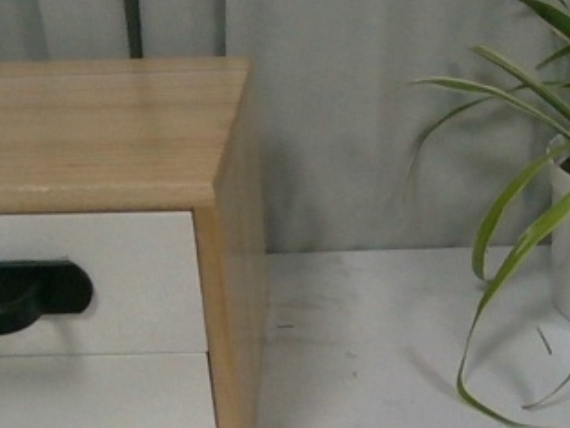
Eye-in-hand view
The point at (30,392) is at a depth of 38.7 cm.
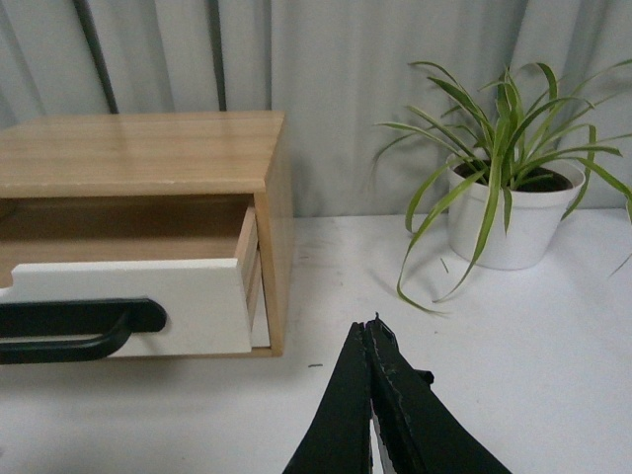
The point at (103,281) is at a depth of 24.7 cm.
